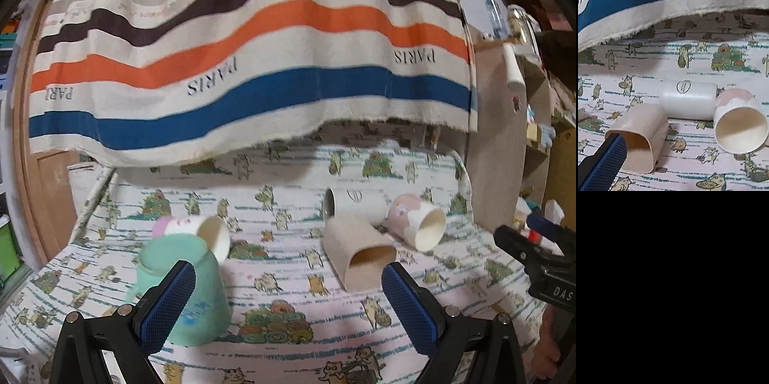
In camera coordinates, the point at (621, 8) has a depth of 36 cm.
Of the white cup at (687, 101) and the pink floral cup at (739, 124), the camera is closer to the pink floral cup.
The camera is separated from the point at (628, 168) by 28 cm.
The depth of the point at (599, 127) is 40 cm.
